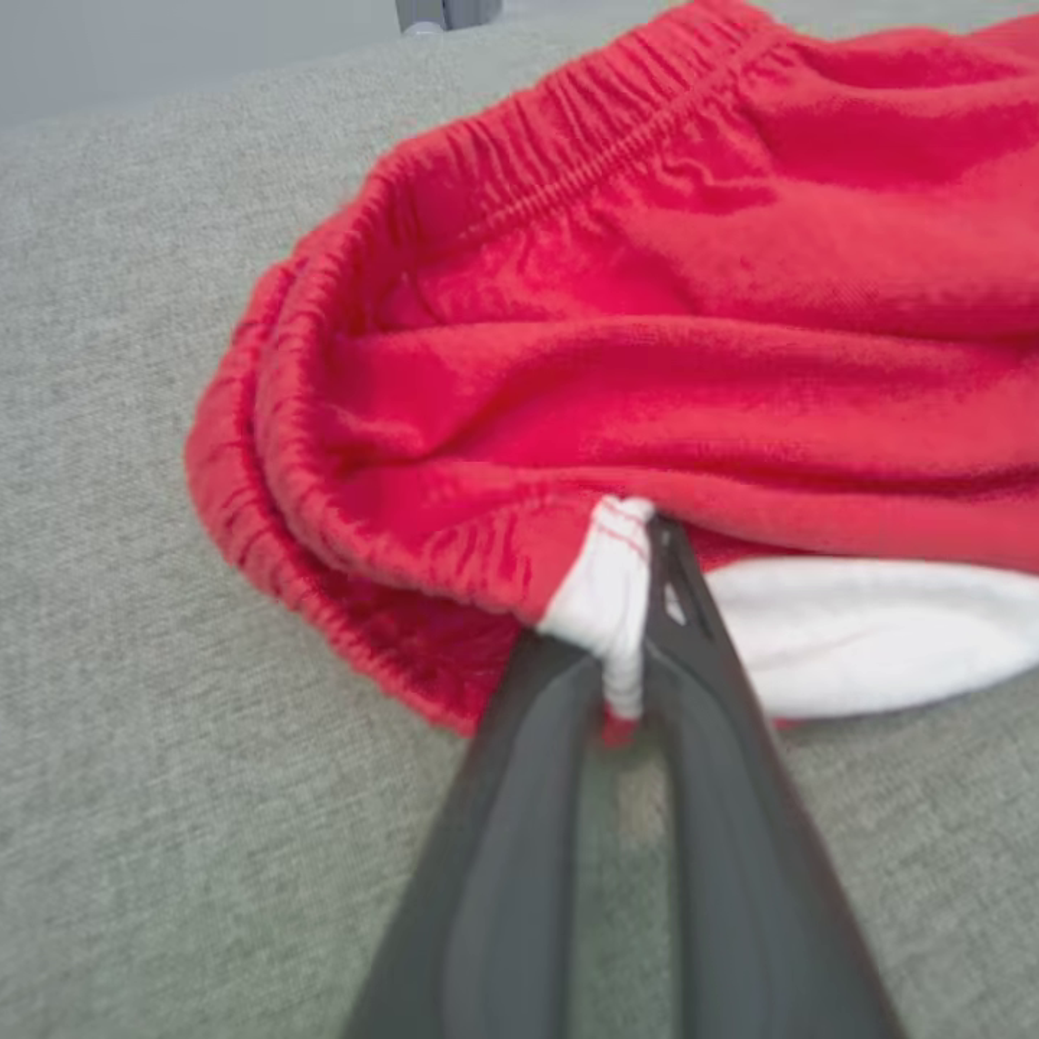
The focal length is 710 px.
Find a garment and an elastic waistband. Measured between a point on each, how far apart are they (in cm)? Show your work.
Garment: pixel (1028, 300), depth ≈ 10.6 cm
Elastic waistband: pixel (508, 160), depth ≈ 11.2 cm
Gap across the image ≈ 8.3 cm
Depth gap = 11.2 - 10.6 = 0.6 cm
Distance = √(gap across the image² + depth gap²) = √(8.3² + 0.6²) = 8.3 cm
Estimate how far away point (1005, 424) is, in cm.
10.7
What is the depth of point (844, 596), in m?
0.103
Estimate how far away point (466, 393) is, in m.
0.102
